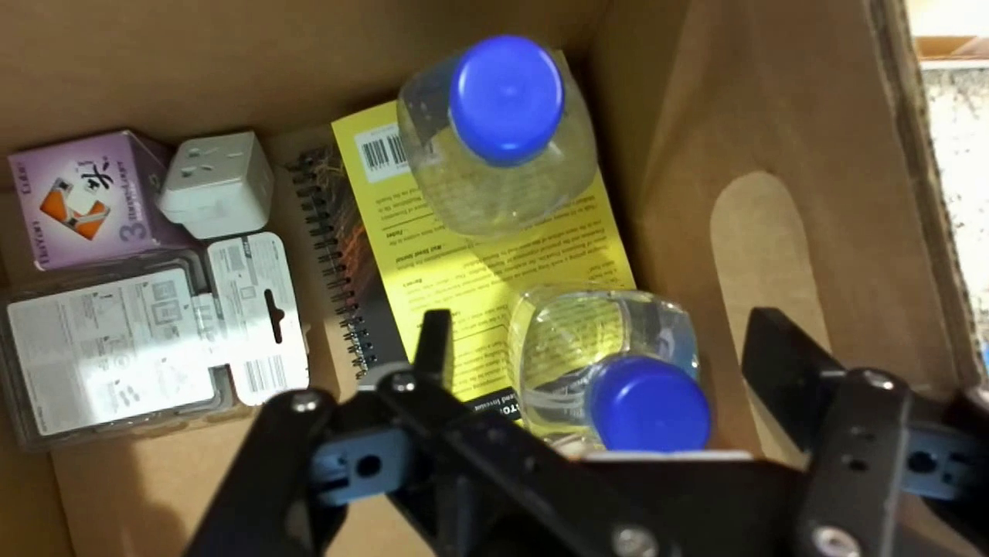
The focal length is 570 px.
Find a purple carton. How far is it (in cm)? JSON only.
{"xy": [87, 180], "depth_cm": 28.7}
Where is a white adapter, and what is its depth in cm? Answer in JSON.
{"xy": [214, 199], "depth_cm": 30.2}
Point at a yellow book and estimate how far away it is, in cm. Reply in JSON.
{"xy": [444, 271], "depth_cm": 32.4}
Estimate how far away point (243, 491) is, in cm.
8.7
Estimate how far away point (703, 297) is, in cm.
24.0
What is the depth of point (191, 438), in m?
0.35
